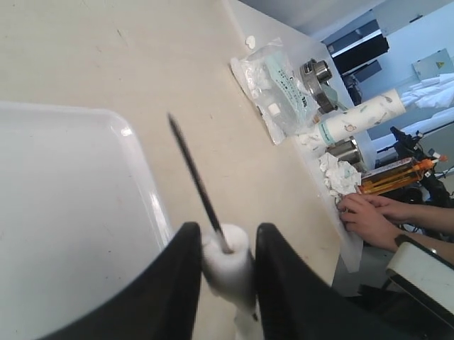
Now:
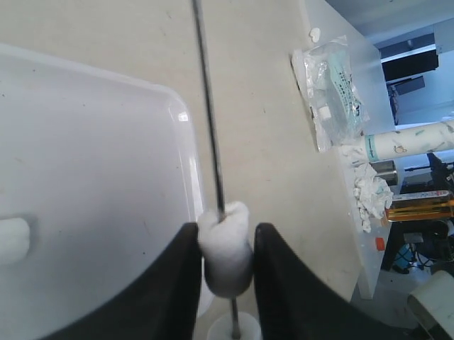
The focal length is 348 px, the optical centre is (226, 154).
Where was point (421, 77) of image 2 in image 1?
[376, 61]
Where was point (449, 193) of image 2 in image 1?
[412, 159]
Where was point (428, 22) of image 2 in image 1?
[362, 10]
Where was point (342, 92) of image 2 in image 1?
[285, 87]
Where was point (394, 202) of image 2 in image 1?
[364, 179]
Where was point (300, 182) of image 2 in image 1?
[260, 174]
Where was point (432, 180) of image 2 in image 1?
[397, 152]
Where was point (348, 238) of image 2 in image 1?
[322, 218]
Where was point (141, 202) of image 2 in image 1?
[99, 209]
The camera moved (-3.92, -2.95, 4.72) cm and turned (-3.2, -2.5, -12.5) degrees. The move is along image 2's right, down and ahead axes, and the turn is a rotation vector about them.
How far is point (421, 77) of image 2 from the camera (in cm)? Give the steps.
Match in image 1: (376, 61)
Lens distortion: small
Corrected for the turn = (376, 61) rotated by (3.2, 2.5, 12.5) degrees = (416, 76)
Disparity in x = 416 - 421 = -5 px, too small to triangulate
Depth ≈ 514.1 cm
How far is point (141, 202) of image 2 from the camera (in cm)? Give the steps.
Match in image 1: (99, 209)
Lens distortion: small
Corrected for the turn = (99, 209) rotated by (3.2, 2.5, 12.5) degrees = (110, 162)
Disparity in y = 162 - 202 = -40 px
Pixels from centre = 162 - 154 = 8 px
Depth = (focal length × move down - pixels from centre × move ahead) / disparity = (348 × (-2.95) - 8 × 4.72) / (-40) = (-1026.6 - 37.76) / (-40) = -1064.36 / (-40) = 26.6 cm
